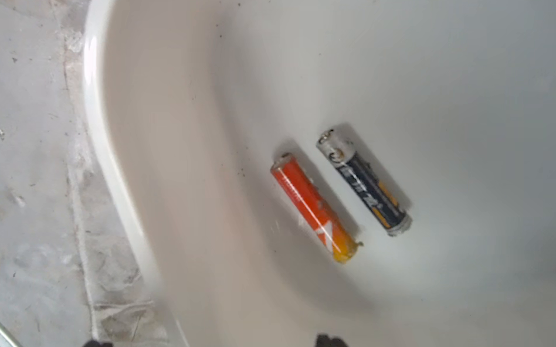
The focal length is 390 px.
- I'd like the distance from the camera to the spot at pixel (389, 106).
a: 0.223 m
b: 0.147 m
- b: 0.147 m
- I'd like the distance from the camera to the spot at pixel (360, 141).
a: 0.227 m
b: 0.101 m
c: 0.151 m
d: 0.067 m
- c: 0.151 m
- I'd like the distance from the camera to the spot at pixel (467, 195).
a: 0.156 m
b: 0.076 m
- a: 0.156 m
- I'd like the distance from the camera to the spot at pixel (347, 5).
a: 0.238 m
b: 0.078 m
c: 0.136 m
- c: 0.136 m
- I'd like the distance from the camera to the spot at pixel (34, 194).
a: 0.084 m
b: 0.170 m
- b: 0.170 m
